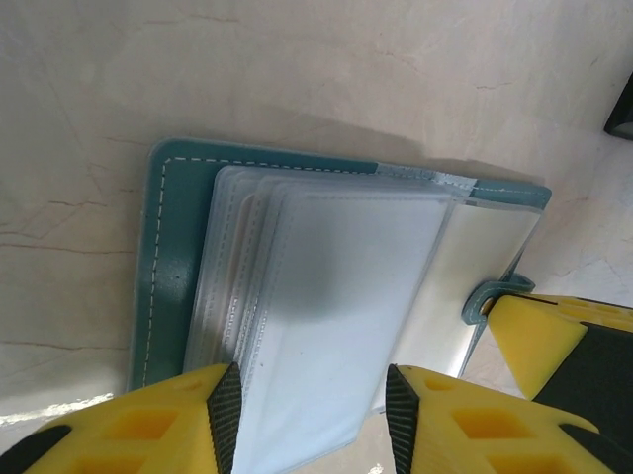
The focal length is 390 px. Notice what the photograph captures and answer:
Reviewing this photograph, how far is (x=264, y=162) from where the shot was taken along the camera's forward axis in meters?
0.09

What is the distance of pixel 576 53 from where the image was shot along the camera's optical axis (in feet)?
0.44

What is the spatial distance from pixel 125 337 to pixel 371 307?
6.4 centimetres

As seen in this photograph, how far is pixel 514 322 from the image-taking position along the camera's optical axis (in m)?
0.16

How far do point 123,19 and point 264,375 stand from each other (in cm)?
8.1

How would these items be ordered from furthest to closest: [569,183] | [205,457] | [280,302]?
[569,183] > [280,302] > [205,457]

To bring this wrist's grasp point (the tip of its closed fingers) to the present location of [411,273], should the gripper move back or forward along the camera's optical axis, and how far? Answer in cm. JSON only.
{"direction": "forward", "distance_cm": 2.0}

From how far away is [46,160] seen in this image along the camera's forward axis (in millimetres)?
68

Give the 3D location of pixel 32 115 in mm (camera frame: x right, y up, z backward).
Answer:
(-46, 20, -64)

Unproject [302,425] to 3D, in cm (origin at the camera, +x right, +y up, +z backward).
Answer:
(-0.3, -5.7, -11.7)

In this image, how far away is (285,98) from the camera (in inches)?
3.37

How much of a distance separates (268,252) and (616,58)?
0.530 feet

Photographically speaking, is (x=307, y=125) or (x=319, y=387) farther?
(x=319, y=387)

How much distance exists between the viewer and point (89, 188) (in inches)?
2.88

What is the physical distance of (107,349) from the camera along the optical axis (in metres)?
0.09

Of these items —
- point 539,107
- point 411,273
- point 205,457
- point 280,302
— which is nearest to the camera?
point 205,457

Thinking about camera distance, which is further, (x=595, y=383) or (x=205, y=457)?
(x=595, y=383)

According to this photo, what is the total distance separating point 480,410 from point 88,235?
82mm

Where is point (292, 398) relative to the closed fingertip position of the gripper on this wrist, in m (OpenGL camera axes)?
(-0.006, -0.010, -0.015)

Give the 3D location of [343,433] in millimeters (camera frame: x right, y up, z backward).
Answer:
(12, -68, -136)

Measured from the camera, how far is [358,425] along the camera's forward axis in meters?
0.14

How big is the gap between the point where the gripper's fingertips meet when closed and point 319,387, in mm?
22

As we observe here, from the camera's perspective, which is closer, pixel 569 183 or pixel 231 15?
pixel 231 15

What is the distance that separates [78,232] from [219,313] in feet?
0.11

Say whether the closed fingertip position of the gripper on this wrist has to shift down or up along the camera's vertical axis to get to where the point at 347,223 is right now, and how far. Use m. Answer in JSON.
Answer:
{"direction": "up", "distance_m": 0.038}

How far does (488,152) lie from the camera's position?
133 mm
